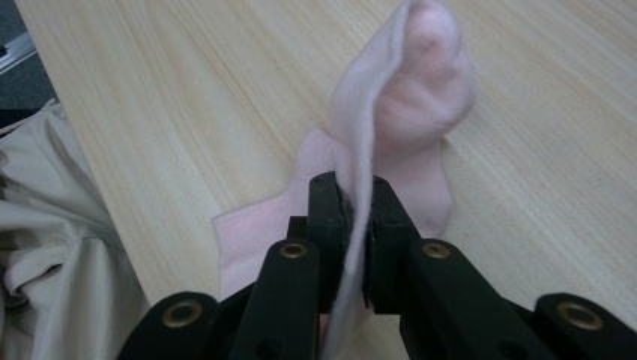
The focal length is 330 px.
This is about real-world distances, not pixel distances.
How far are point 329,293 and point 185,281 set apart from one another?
7.7 cm

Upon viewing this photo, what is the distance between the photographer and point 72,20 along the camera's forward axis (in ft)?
0.58

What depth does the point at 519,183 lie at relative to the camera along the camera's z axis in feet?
0.40

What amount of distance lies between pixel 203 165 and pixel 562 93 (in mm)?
149

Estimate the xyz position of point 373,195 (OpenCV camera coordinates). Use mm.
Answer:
(15, 4, 86)

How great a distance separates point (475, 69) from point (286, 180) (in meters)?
0.09

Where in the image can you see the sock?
(409,98)

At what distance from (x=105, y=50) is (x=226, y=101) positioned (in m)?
0.08

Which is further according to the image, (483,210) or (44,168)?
(44,168)

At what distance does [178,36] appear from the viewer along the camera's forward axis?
0.538ft

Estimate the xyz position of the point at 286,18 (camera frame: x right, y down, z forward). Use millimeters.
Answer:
(-15, -78, 157)

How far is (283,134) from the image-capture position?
5.52 inches

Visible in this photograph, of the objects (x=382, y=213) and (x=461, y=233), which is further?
(x=461, y=233)

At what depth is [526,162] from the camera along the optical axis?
0.12 m

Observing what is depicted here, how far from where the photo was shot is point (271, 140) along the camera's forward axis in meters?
0.14

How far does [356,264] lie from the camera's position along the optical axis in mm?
76

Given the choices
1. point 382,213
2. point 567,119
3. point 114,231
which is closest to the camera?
point 382,213

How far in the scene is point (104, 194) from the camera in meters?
0.14
